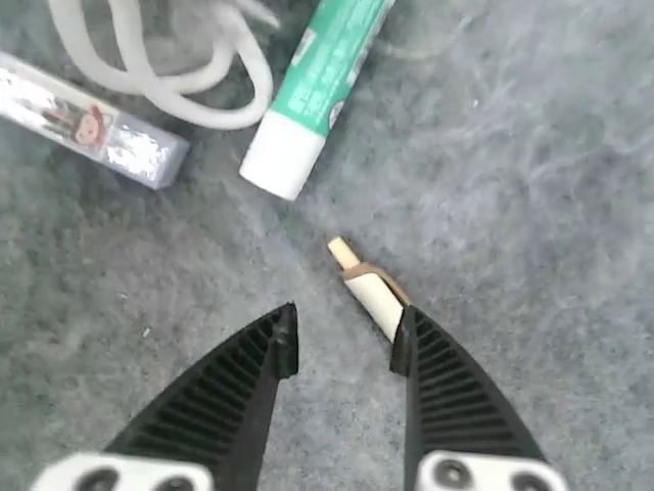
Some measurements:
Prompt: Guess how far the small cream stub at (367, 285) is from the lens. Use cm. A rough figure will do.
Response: Roughly 15 cm

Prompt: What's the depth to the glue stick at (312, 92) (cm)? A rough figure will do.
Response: Roughly 13 cm

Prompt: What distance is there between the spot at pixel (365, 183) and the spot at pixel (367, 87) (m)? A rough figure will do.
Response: Roughly 0.03 m

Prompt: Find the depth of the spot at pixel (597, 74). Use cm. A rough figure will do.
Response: Roughly 15 cm

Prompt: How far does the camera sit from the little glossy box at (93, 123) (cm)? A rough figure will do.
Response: Roughly 14 cm

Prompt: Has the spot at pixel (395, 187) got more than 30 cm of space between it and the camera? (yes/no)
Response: No

